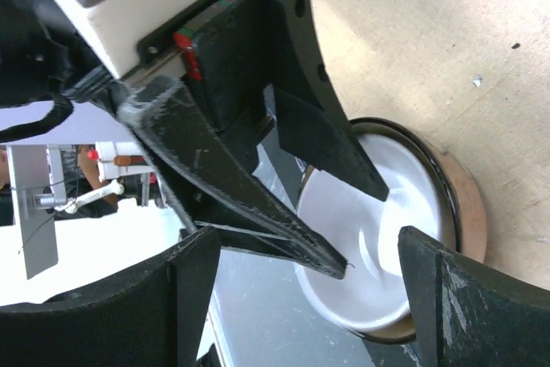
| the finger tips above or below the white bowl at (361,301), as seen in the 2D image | above |
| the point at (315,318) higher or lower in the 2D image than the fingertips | lower |
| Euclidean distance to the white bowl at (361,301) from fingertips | 0.080 m |
